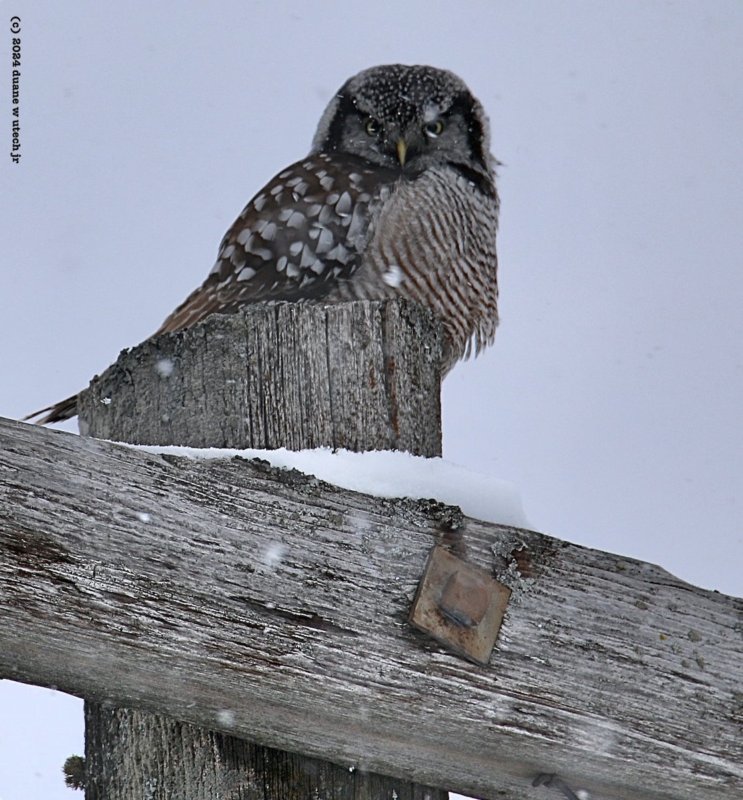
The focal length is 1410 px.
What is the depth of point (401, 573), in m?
0.902
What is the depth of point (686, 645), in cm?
94.9
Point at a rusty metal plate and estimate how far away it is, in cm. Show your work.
Location: (459, 605)
Opposite edges: (428, 556), (490, 659)
Size in the image = sqrt((490 - 428)^2 + (659 - 556)^2) = 120 px
Real size: about 7.6 cm
Depth = focal length * real size / size in the image = 1410 * 7.6 / 120 = 89.3 cm
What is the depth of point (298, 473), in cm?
90.4
